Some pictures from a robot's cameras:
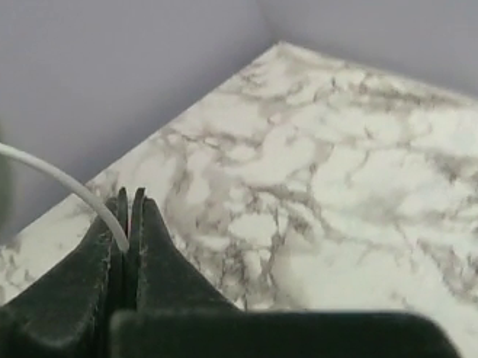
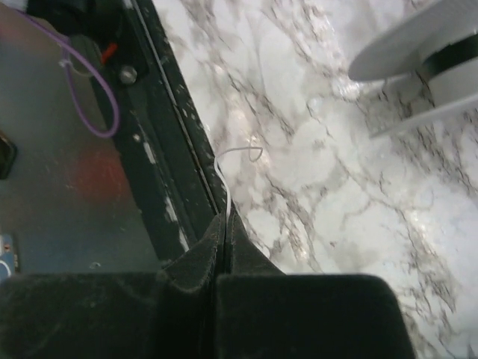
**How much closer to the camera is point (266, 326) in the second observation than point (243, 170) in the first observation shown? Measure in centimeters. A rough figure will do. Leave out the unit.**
64

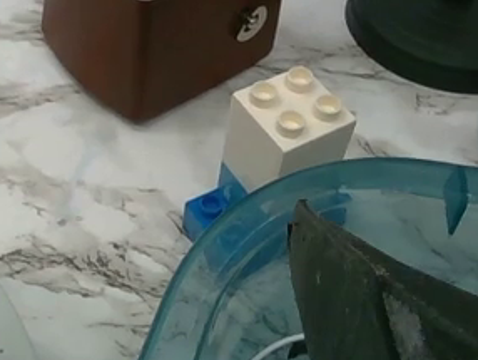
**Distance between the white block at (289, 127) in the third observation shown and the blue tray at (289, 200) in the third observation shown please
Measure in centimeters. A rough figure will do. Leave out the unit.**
3

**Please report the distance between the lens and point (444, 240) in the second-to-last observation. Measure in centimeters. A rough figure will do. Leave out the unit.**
34

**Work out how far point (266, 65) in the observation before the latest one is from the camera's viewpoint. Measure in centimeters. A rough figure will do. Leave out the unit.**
40

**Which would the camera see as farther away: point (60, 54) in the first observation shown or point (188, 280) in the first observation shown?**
point (60, 54) in the first observation shown

